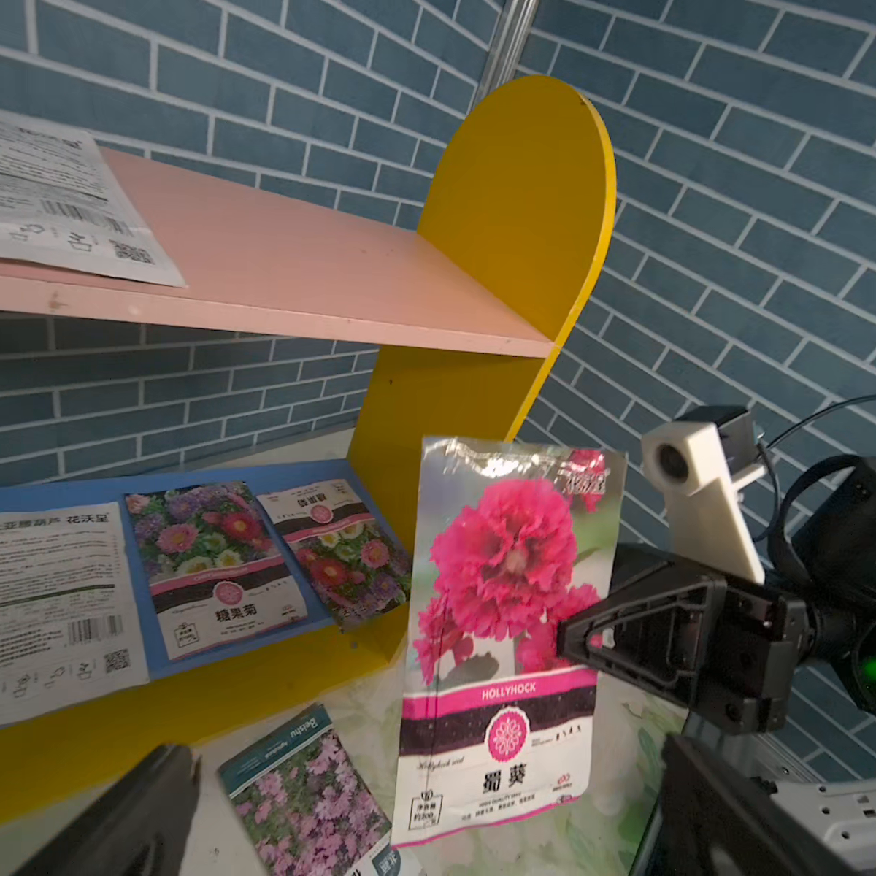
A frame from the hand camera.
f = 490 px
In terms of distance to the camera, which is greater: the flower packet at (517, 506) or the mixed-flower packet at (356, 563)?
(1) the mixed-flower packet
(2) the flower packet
1
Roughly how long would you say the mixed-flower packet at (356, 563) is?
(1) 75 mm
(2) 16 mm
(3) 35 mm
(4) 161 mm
4
